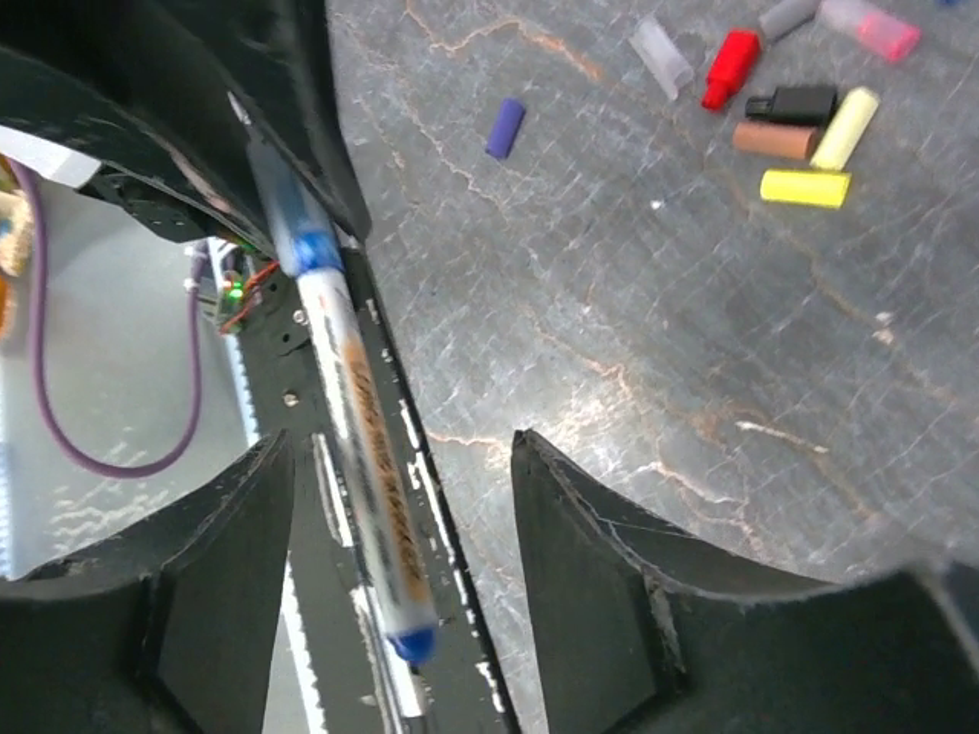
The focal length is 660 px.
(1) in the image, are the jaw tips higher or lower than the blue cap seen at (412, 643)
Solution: higher
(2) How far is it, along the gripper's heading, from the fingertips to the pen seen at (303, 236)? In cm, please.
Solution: 4.7 centimetres
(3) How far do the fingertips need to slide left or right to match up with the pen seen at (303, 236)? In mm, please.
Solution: 25 millimetres left
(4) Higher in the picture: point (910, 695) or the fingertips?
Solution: the fingertips
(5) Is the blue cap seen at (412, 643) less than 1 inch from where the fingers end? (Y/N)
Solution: N
